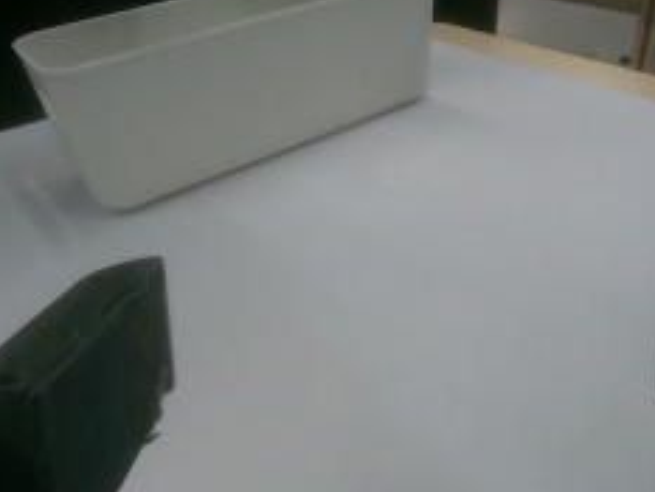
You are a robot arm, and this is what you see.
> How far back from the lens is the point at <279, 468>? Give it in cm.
Somewhere near 22.4 centimetres.
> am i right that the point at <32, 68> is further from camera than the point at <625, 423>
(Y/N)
Y.
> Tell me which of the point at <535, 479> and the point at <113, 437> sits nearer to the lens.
The closer one is the point at <113, 437>.
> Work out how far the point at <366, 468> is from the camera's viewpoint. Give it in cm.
Roughly 21.9 centimetres.
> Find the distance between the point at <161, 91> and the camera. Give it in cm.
Around 35.3 centimetres.
